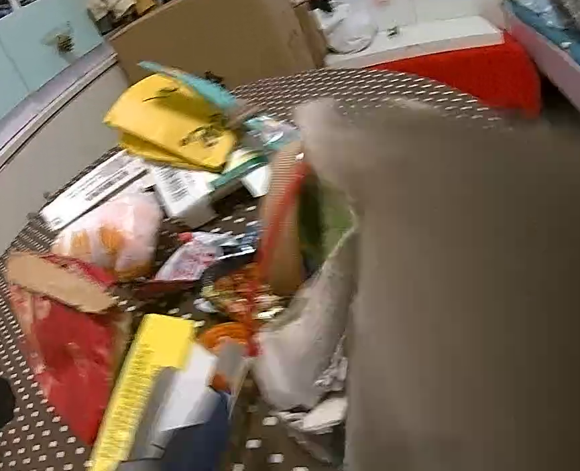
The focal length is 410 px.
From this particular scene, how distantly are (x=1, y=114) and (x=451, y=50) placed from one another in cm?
138.6

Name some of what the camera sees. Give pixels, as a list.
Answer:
- brown paper bag (501, 376)

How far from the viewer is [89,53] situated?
3.557ft

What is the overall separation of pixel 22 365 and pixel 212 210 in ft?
0.605

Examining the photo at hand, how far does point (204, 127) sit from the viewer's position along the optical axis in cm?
25.9

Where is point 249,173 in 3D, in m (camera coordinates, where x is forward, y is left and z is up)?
(0.257, 0.026, 0.039)

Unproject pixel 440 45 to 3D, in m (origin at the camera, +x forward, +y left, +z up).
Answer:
(1.290, -0.505, 0.687)

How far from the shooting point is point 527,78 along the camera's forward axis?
1.236 m

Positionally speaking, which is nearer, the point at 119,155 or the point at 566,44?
the point at 119,155

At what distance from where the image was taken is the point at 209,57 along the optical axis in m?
1.037

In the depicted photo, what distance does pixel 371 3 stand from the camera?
1485mm

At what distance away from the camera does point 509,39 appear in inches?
49.09

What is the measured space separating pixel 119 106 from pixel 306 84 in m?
0.208

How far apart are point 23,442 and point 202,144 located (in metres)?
0.219

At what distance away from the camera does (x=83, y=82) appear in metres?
0.946

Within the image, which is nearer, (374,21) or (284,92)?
(284,92)

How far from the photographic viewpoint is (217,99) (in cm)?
24.3

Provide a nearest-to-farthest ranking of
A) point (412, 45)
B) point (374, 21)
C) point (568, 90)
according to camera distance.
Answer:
point (568, 90)
point (412, 45)
point (374, 21)
